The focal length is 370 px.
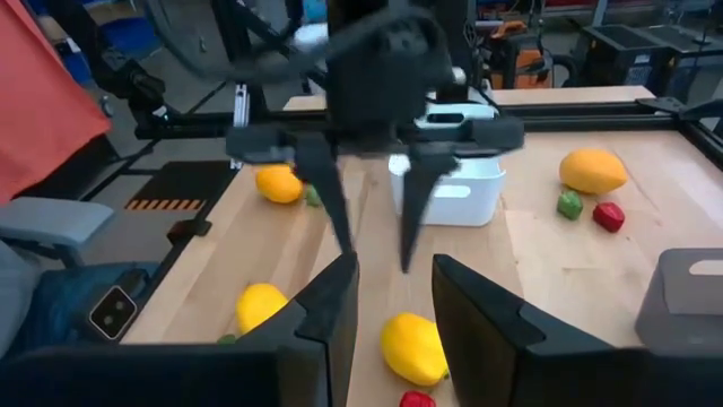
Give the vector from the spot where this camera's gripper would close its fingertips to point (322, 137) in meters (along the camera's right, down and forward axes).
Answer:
(-0.036, -0.062, 0.122)

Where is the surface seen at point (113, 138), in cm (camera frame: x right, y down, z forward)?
(-188.2, -51.1, 272.9)

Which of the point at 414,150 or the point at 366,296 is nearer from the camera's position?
the point at 414,150

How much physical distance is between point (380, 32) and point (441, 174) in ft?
0.307

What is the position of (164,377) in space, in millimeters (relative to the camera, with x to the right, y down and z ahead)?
(-19, 16, 35)

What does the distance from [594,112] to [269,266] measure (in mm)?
609

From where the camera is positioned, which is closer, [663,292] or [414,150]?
[414,150]

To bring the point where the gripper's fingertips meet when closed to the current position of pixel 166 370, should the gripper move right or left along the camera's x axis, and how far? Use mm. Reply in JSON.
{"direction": "left", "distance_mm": 29}

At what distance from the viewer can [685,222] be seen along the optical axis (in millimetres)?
440

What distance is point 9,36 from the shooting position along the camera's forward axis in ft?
5.867

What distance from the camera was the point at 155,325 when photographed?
0.395 meters

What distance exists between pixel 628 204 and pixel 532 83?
72.68 inches

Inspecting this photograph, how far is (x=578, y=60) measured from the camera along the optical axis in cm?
222.2

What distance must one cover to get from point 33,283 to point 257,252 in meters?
0.438

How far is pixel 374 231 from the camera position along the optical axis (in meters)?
0.480

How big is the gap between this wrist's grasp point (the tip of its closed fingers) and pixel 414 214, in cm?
13.4

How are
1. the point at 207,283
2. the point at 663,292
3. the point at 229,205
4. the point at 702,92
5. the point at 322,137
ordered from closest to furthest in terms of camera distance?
the point at 322,137 < the point at 663,292 < the point at 207,283 < the point at 229,205 < the point at 702,92

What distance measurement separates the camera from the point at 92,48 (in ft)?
2.065

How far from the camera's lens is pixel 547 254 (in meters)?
0.422

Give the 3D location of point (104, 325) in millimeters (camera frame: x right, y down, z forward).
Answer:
(-263, 121, 367)

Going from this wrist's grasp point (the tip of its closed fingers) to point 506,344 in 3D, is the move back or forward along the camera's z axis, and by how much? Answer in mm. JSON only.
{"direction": "back", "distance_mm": 47}

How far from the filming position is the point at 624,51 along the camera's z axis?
1.852m

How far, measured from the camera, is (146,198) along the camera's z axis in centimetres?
210.8

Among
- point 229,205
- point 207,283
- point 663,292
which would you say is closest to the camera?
point 663,292

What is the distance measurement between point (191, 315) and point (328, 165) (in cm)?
28.2

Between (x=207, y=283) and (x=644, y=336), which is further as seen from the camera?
(x=207, y=283)

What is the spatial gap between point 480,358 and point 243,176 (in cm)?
59.3
